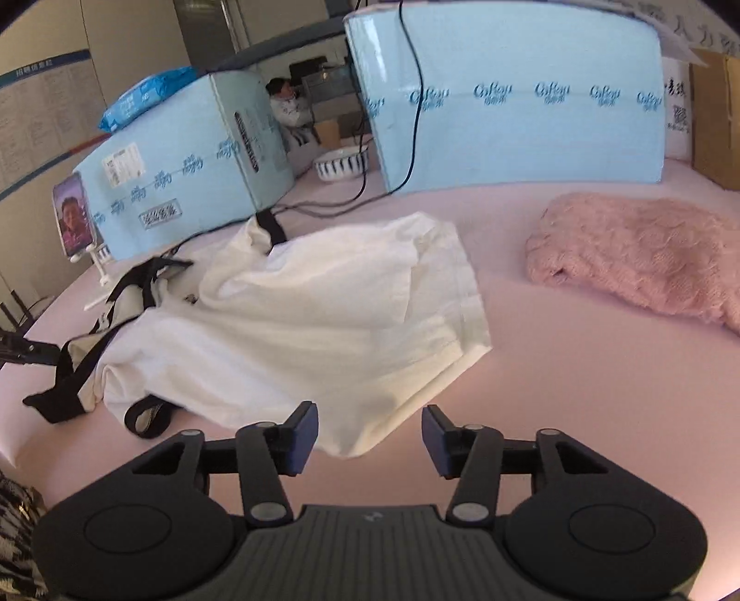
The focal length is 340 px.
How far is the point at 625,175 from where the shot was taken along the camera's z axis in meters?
0.39

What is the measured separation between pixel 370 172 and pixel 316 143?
481 millimetres

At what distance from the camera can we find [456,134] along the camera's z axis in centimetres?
41.1

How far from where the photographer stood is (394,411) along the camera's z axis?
19.8cm

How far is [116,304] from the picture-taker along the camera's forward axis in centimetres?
34.9

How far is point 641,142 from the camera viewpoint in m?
0.35

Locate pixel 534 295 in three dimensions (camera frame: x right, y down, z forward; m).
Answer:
(0.131, -0.027, 0.254)

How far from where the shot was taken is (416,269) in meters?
0.32

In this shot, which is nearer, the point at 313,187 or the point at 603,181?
the point at 603,181

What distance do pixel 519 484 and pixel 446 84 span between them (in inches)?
17.88

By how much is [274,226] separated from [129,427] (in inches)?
11.71

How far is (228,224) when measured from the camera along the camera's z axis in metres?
0.58

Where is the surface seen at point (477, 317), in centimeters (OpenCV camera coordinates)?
(7.9, -0.8, 25.0)

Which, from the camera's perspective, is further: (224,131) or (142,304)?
(224,131)

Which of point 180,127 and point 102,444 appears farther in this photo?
point 180,127

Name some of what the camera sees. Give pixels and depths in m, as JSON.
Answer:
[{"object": "white garment", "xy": [324, 313], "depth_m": 0.290}, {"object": "whole pink knit", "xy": [642, 259], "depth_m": 0.209}]

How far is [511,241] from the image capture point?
0.33m

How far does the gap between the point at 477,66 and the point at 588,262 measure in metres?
0.31
